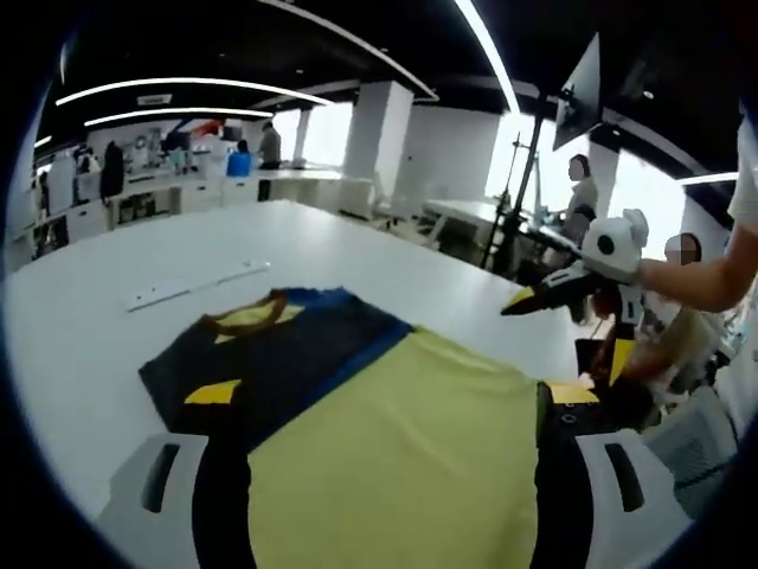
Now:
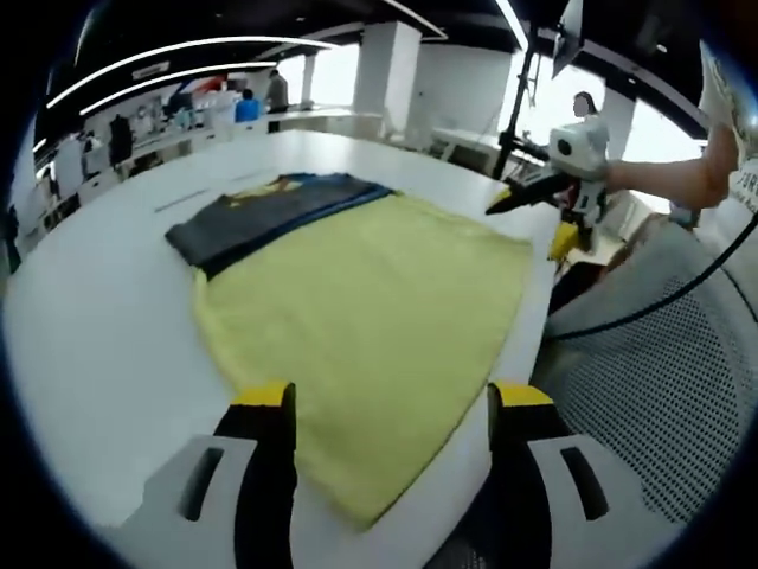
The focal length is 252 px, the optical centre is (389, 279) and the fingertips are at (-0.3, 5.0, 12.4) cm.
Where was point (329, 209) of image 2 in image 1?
[342, 371]
